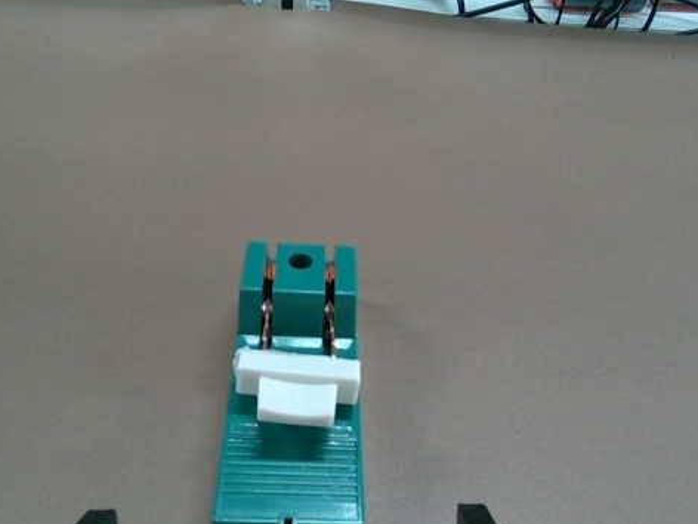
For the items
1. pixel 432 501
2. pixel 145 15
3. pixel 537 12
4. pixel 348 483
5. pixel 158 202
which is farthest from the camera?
pixel 537 12

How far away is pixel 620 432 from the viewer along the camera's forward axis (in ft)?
0.711

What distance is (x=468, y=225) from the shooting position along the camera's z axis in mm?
310

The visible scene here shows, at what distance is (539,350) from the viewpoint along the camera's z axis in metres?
0.246

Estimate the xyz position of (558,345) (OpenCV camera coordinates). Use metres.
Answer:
(0.090, 0.036, 0.249)

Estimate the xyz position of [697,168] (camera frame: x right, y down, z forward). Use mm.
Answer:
(223, -60, 379)

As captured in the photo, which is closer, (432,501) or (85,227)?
(432,501)

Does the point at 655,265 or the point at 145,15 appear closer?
the point at 655,265

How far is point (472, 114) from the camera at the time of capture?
41.0 centimetres

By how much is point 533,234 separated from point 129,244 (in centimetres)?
20.7

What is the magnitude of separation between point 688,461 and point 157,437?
19.4 centimetres

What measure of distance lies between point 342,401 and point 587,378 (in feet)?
0.393

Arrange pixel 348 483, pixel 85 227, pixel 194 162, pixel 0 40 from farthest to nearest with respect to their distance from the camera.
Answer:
pixel 0 40, pixel 194 162, pixel 85 227, pixel 348 483

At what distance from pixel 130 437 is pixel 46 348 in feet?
0.191

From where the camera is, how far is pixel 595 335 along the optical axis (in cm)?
25.5

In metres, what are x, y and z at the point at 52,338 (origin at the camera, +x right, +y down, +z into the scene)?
(-0.121, 0.031, 0.227)

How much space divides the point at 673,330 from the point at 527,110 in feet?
0.700

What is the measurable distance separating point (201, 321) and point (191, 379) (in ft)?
0.100

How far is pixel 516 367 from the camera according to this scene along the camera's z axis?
0.237m

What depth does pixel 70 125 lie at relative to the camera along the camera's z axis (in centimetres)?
35.4

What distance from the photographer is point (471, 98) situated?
43.0cm

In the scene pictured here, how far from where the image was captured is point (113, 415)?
203 millimetres

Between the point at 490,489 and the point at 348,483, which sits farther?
the point at 490,489
